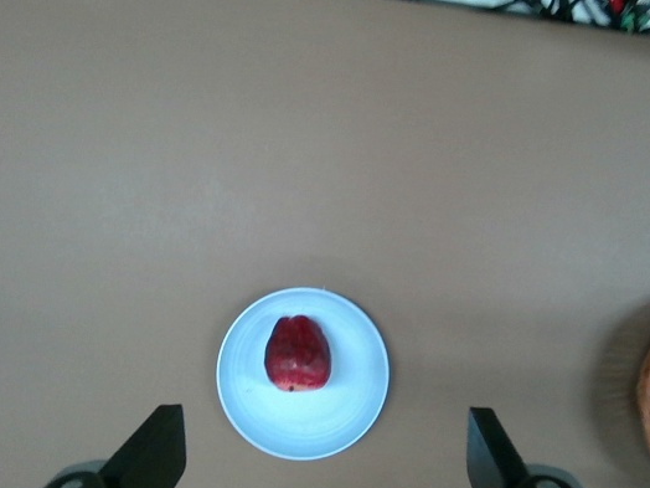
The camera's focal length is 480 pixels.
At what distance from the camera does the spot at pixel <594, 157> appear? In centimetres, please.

Estimated at 57.3 centimetres.

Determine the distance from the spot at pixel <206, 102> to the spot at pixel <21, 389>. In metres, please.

approx 0.412 metres

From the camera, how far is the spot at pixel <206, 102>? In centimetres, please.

The depth is 59.6 centimetres.

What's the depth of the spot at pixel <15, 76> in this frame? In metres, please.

It's roughly 0.608 metres from the lens.

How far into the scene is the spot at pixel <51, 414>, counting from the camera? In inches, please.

Close to 23.4 inches.

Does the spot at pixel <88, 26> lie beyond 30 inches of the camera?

no

